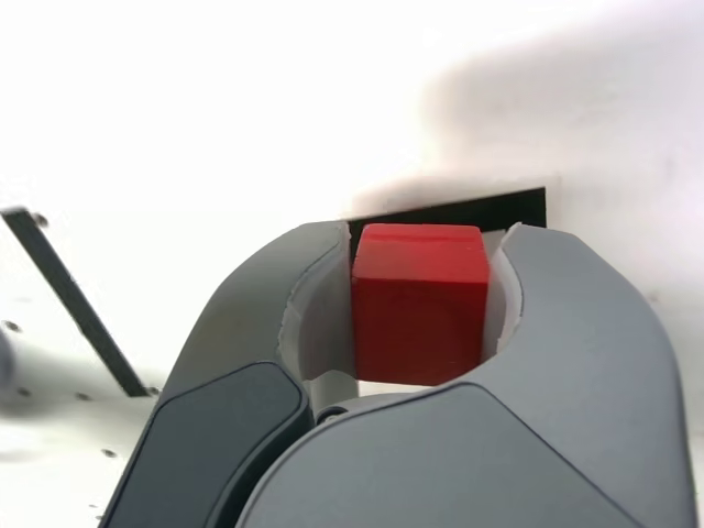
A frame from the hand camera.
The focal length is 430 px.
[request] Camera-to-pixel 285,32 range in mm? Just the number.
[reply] 173
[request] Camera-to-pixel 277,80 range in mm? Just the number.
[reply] 183
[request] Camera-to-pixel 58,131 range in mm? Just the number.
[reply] 211
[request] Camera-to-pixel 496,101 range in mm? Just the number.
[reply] 175
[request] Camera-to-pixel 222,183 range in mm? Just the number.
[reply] 212
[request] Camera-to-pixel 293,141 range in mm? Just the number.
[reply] 196
